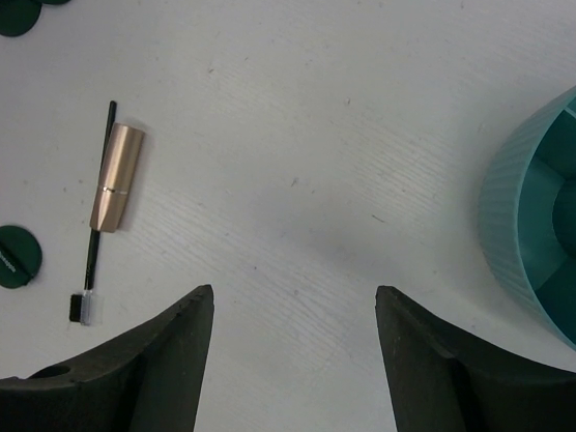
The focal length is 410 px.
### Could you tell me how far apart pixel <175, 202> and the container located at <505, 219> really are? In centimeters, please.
21.9 centimeters

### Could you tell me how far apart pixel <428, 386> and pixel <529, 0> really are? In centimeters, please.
26.7 centimeters

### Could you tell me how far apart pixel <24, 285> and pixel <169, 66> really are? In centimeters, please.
20.6 centimeters

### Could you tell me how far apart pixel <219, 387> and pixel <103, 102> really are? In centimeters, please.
23.2 centimeters

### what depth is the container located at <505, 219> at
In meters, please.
0.180 meters

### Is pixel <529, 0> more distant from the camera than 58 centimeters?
Nope

